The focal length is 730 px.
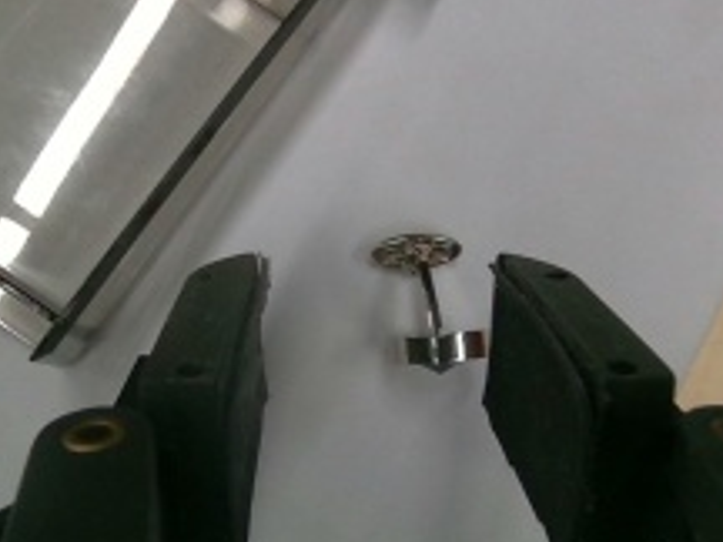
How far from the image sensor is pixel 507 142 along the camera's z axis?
15.3cm

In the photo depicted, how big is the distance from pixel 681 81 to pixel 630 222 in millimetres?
35

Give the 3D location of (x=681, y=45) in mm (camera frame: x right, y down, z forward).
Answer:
(71, -50, 167)

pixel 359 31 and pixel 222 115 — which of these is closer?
pixel 222 115

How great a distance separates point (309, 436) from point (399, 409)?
0.018 m

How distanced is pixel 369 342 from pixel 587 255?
50 millimetres

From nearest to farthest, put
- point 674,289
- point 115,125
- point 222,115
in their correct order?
point 222,115, point 115,125, point 674,289

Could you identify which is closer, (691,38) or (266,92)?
(266,92)

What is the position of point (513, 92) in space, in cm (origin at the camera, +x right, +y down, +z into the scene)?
(3.2, -3.8, 15.5)

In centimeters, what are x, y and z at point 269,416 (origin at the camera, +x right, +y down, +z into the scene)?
(-1.7, 2.7, 13.3)

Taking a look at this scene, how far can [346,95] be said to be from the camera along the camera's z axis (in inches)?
5.75

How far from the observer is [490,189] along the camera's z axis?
15.0 cm

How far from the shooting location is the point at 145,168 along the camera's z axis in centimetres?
13.3

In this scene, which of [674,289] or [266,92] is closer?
[266,92]

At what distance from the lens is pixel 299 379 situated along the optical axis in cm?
13.5

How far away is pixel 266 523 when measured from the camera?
130mm

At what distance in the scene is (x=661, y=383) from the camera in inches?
2.89

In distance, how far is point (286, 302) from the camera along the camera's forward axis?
0.450 ft

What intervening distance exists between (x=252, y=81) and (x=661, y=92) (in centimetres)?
9.7

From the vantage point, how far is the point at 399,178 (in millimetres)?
146

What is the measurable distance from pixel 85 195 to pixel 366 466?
72 millimetres

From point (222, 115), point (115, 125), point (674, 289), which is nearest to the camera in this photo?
point (222, 115)

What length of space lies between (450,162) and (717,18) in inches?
2.95
